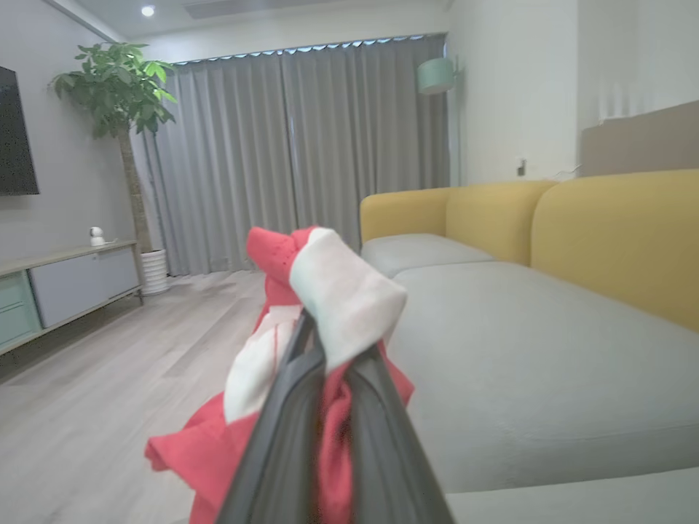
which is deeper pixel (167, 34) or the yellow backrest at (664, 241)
pixel (167, 34)

